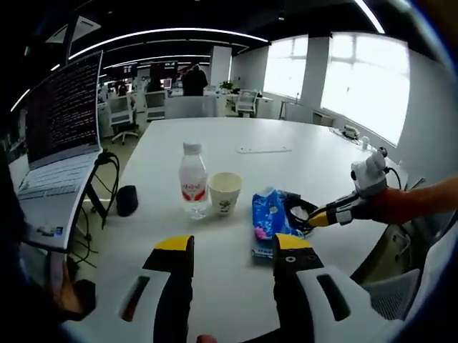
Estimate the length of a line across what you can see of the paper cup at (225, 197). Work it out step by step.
Real size ~ 9.5 cm
Opposite edges: (225, 172), (225, 214)
Apparent size = 214 - 172 = 42 px
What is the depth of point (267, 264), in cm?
23.8
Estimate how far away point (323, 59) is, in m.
2.091
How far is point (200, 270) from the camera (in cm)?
21.9
